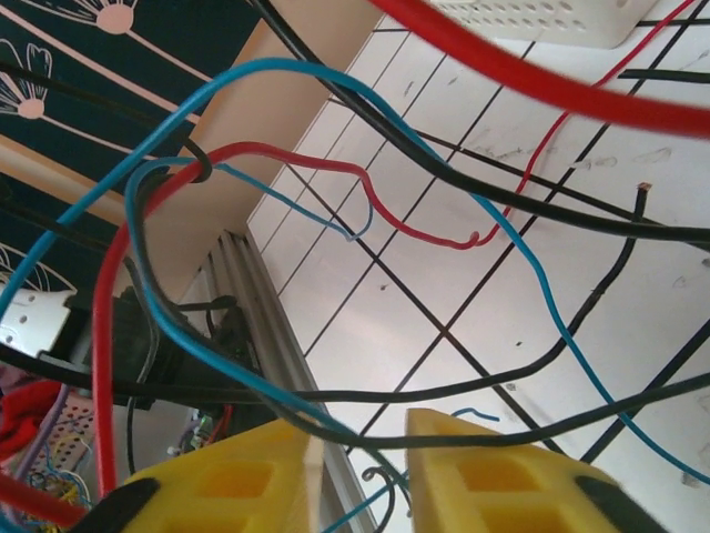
> I'd like to know the distance between the surface at (x=214, y=454) and the surface at (x=132, y=59).
~60.7 cm
> From the viewpoint of this shot, is the surface at (x=132, y=480) under 3 cm away? Write 1 for yes and 0 for no.
0
> Determine the distance from the surface at (x=53, y=96) to the surface at (x=393, y=271).
~49.5 cm
> Checking: how far is the surface at (x=393, y=271) from my camera right now?
~31.3 cm
> Could you estimate how far the surface at (x=214, y=454) is from the camera?
~7.2 cm
